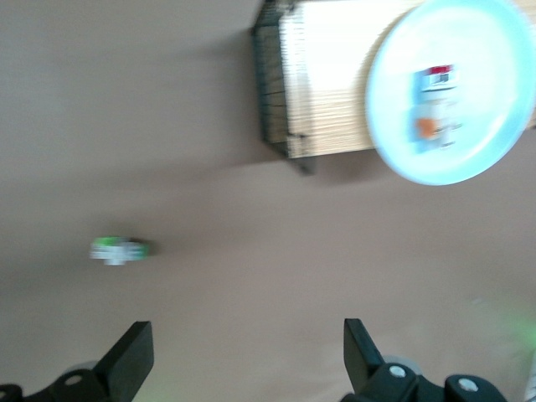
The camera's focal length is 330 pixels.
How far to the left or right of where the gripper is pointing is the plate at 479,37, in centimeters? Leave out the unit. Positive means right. 22.4
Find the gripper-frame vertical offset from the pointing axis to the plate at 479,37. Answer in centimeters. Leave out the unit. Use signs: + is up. 21.9
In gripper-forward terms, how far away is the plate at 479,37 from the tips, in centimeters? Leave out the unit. 18.6
